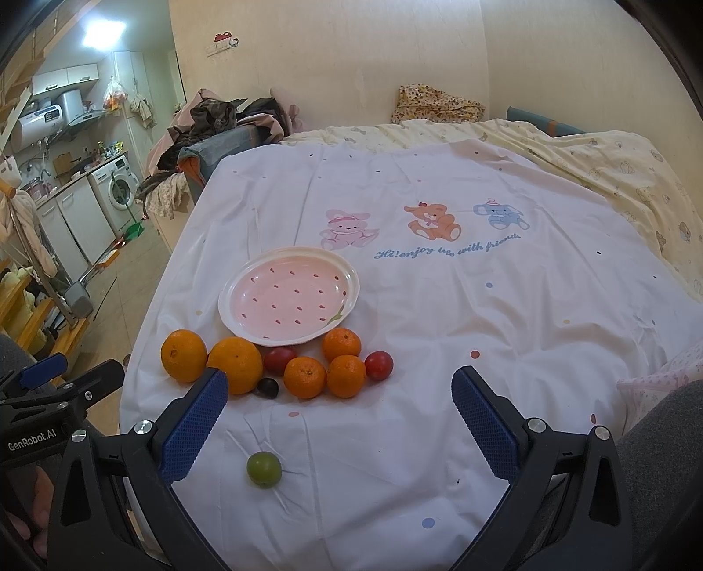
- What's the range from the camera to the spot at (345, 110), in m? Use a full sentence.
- In camera coordinates, the spot at (345, 110) has a depth of 1.445 m.
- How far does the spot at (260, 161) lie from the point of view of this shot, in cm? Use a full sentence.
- The distance from the camera to the spot at (260, 161) is 73.5 cm.
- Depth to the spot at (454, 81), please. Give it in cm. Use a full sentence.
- The depth of the spot at (454, 81) is 129.2 cm.
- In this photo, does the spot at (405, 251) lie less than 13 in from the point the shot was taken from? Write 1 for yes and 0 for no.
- 0
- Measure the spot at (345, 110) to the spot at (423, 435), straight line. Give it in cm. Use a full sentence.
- The actual distance between the spot at (345, 110) and the spot at (423, 435) is close to 178.4 cm.
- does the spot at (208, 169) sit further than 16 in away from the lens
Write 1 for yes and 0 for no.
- 1
